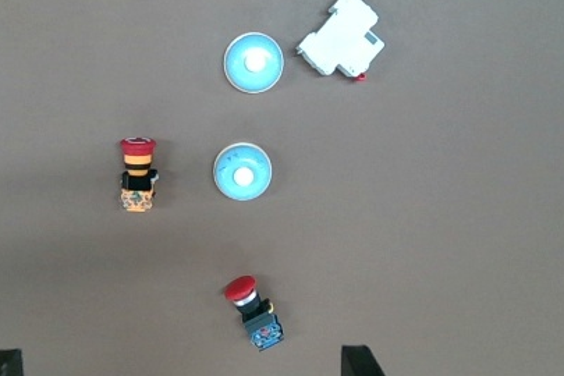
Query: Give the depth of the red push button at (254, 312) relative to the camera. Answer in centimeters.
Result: 60.0
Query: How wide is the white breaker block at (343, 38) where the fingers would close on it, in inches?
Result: 3.2
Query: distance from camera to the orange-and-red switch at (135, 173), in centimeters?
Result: 57.8
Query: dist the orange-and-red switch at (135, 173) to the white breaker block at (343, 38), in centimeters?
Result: 25.7
